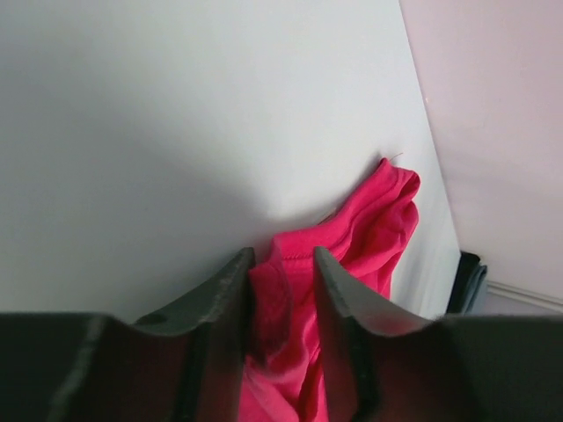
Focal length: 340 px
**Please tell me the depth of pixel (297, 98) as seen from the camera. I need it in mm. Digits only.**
162

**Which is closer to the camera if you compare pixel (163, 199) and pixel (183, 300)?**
pixel (183, 300)

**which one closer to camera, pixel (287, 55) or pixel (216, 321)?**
pixel (216, 321)

